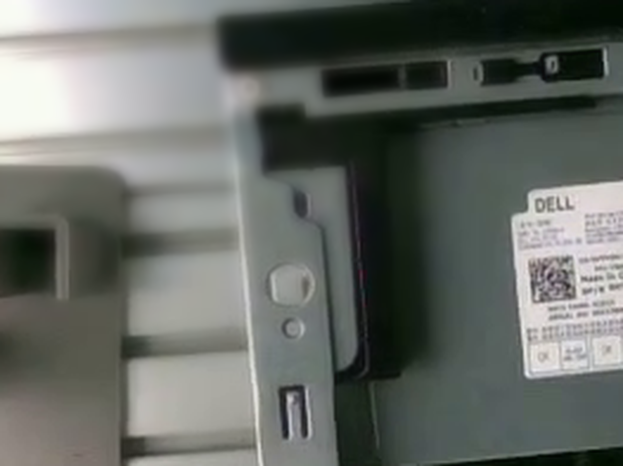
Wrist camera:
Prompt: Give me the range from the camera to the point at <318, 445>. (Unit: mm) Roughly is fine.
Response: roughly 196 mm

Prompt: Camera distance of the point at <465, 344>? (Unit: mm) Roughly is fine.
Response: roughly 210 mm

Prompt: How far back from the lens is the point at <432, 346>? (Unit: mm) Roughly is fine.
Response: roughly 210 mm

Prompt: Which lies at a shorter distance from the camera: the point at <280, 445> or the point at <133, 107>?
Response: the point at <280, 445>

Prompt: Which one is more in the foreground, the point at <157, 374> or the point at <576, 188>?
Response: the point at <576, 188>

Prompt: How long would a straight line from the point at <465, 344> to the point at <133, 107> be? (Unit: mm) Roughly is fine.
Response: roughly 202 mm

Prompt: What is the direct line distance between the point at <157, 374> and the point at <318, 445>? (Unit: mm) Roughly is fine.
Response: roughly 183 mm

